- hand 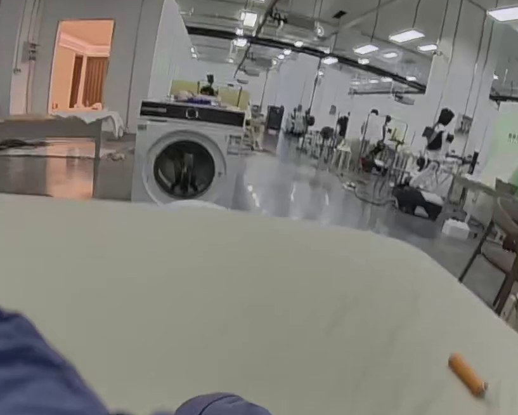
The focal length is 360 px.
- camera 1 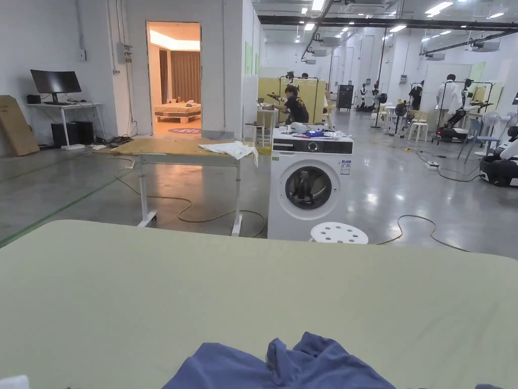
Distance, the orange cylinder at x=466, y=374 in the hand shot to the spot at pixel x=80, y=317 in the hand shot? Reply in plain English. Just about 51.5 cm.
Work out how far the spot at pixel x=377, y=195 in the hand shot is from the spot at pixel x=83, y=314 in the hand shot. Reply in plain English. Roughly 546.3 cm in a straight line.
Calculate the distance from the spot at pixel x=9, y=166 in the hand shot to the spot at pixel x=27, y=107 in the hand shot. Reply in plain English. roughly 255.9 cm
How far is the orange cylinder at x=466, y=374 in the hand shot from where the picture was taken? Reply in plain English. Estimated at 39.4 cm.
